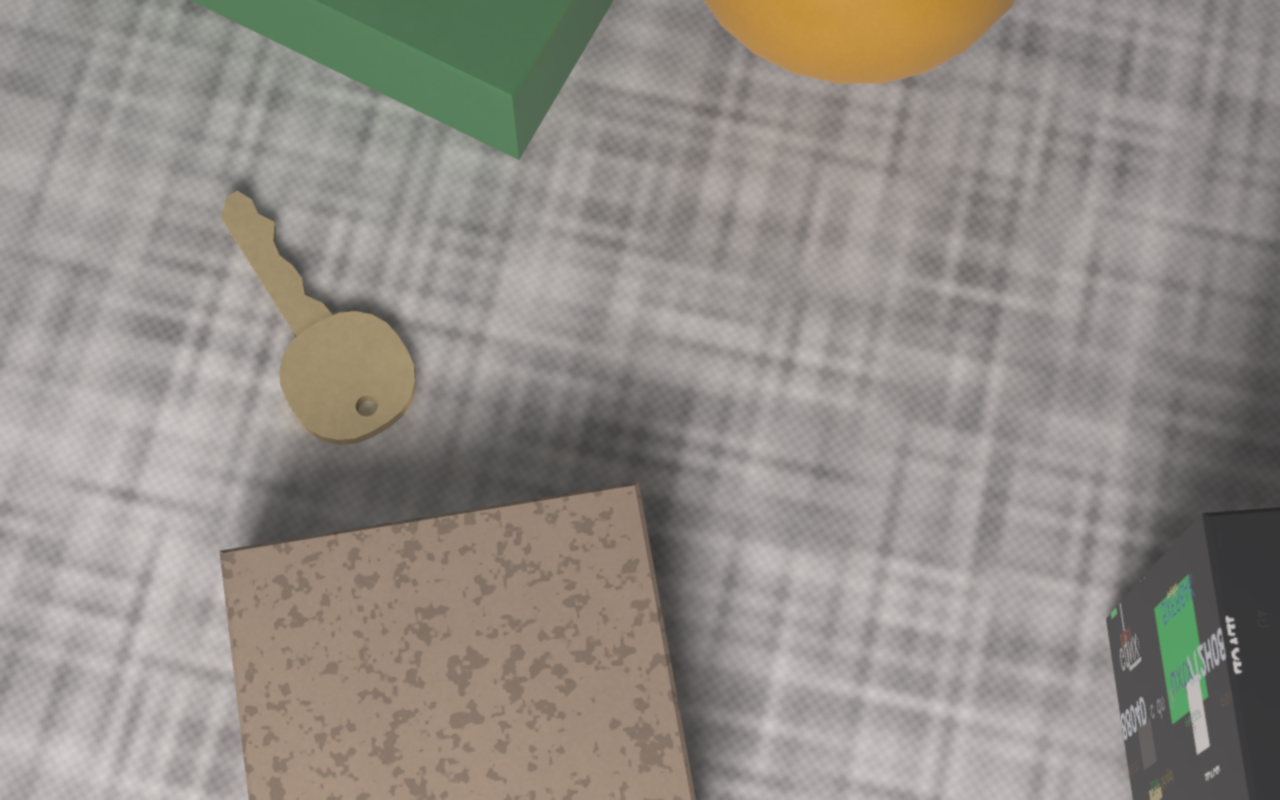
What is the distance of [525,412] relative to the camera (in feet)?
1.338

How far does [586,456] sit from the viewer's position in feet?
1.330

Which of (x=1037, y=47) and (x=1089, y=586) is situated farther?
(x=1037, y=47)

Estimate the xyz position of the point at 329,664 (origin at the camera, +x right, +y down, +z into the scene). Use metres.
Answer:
(-0.051, 0.044, 0.371)

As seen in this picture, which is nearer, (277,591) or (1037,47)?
(277,591)

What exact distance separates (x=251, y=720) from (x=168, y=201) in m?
0.106

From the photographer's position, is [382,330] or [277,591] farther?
[382,330]

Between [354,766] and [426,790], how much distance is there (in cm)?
1.2

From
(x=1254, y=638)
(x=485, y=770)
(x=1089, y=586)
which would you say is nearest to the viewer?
(x=1254, y=638)

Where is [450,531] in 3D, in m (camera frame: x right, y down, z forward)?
(-0.032, 0.022, 0.378)

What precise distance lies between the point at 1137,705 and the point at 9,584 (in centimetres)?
19.6

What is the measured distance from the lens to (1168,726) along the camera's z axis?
0.358 m

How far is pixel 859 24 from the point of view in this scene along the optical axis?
386 millimetres

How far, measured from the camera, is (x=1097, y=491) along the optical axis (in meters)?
0.404

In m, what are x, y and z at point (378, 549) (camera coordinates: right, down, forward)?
(-0.044, 0.025, 0.377)

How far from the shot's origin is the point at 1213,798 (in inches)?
13.18

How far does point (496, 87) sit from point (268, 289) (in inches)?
2.24

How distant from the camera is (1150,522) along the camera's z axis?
1.319 feet

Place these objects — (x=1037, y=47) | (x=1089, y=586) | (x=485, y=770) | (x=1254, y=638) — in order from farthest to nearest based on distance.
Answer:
(x=1037, y=47), (x=1089, y=586), (x=485, y=770), (x=1254, y=638)

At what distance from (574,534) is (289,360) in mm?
67

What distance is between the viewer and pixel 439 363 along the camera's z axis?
16.17 inches

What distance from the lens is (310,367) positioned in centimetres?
40.7

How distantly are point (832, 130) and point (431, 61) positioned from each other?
78mm
